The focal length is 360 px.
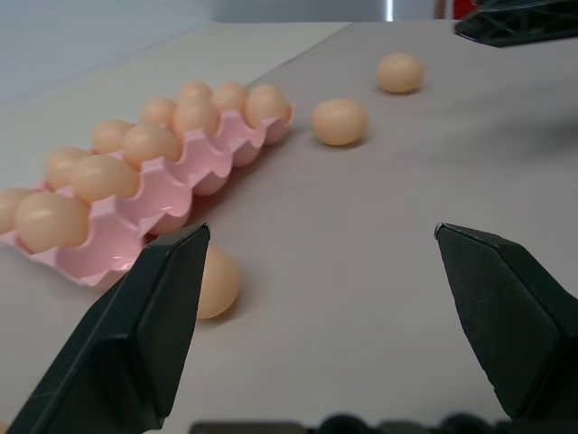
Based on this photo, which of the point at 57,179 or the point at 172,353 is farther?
the point at 57,179

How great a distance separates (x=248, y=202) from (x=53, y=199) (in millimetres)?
127

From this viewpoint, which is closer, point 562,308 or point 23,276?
point 562,308

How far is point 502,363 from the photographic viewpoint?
7.3 centimetres

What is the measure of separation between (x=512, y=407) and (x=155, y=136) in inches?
10.53

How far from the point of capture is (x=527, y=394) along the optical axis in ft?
0.216

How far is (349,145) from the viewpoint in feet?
1.024

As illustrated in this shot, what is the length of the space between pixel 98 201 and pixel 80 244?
0.030 m

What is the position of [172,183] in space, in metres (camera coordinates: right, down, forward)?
(-0.083, -0.025, 0.254)

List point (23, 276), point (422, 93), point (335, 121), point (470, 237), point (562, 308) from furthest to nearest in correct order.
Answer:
point (422, 93), point (335, 121), point (23, 276), point (470, 237), point (562, 308)

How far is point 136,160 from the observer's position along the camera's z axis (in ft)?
0.866

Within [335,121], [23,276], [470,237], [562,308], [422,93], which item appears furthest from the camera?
[422,93]

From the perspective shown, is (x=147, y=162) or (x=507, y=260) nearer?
(x=507, y=260)

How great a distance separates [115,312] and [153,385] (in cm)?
1.6

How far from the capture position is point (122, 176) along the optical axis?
0.247m

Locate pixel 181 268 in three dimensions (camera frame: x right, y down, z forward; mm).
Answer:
(-24, 11, 78)

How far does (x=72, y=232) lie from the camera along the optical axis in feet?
0.720

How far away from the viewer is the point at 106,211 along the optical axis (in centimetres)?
22.6

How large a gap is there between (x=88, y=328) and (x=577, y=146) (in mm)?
322

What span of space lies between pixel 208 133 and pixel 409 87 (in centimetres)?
21.8

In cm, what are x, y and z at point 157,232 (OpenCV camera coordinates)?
(-8.4, 0.9, 22.6)

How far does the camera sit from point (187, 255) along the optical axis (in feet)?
0.273

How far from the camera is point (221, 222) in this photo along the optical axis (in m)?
0.253
